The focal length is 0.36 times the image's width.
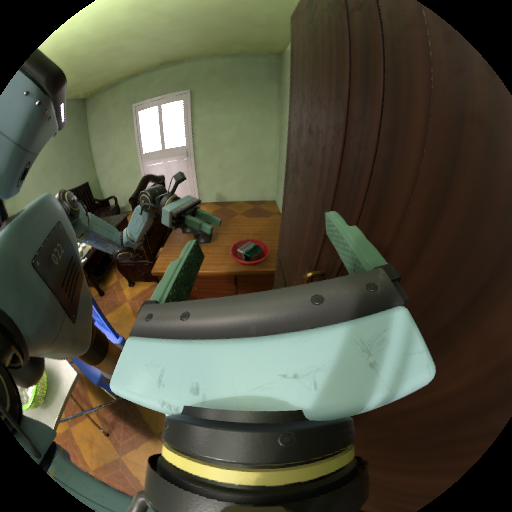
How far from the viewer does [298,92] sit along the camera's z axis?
0.345 m

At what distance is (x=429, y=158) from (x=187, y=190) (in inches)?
137.95

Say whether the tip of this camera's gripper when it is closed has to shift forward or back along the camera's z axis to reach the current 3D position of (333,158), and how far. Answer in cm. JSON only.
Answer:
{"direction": "forward", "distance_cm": 10.3}

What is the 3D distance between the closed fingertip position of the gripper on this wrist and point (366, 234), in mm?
148

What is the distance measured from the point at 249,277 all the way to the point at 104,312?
1579 millimetres

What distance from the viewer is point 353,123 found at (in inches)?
7.25

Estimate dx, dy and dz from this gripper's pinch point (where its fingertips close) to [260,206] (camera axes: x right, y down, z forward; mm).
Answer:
(76, -867, 3018)

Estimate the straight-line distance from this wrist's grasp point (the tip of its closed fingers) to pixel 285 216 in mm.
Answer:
521

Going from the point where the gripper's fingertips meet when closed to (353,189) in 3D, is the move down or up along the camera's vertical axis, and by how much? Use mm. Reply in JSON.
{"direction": "up", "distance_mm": 77}

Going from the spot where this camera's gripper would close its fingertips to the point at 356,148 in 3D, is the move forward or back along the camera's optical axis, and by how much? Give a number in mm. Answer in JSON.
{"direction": "forward", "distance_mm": 43}

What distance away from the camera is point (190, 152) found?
2.634 m

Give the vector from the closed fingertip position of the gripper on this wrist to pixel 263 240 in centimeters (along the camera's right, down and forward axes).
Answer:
(6.4, -12.4, 149.9)

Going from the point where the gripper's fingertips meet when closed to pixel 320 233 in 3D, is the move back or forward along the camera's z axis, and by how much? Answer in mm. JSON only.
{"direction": "forward", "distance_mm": 191}

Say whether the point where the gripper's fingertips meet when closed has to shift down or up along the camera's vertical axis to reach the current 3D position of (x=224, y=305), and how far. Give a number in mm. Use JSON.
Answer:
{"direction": "down", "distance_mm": 36}

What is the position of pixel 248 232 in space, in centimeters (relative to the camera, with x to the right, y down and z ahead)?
(-7.3, -22.8, 175.1)

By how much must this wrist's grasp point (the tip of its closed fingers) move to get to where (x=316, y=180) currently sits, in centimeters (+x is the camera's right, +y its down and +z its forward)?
(12.1, -13.8, 18.7)

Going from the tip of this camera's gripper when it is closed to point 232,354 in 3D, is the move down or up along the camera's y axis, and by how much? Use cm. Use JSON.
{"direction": "down", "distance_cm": 4.7}

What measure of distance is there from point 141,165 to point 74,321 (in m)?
3.539

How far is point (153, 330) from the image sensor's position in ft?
0.205

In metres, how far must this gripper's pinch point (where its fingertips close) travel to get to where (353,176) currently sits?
0.178
